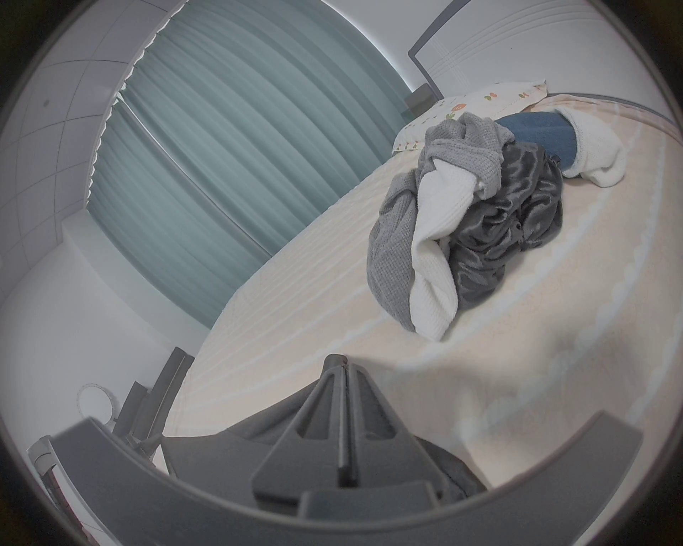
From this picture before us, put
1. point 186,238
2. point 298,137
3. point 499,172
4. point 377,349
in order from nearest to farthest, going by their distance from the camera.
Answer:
point 499,172
point 377,349
point 298,137
point 186,238

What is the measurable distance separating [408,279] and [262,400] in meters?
0.31

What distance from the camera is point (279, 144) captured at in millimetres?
1152

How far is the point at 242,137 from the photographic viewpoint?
1103mm

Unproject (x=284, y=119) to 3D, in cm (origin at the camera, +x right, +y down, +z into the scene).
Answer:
(-41.3, -110.8, 106.1)

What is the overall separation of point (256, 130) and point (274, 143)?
18.5cm

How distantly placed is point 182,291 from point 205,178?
1.45m

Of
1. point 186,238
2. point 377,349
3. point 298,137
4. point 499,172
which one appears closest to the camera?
point 499,172

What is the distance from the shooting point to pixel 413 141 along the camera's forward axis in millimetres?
661

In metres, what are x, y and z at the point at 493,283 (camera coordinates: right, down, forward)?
(0.138, 0.010, 0.138)

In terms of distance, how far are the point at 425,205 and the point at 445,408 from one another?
0.583 feet

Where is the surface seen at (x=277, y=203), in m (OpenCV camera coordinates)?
(-0.508, -0.550, 1.372)

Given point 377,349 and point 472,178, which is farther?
point 377,349

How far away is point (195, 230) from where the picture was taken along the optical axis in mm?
1487

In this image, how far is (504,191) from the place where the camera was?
123mm

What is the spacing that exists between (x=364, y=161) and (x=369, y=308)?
4.248ft

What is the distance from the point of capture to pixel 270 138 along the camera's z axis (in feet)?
3.70

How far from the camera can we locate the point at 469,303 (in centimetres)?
15.1

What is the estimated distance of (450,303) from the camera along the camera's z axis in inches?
5.92

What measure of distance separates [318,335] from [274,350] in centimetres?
13.0

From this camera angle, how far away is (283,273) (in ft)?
2.35

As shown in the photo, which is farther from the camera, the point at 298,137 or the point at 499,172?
the point at 298,137

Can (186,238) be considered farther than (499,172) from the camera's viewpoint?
Yes
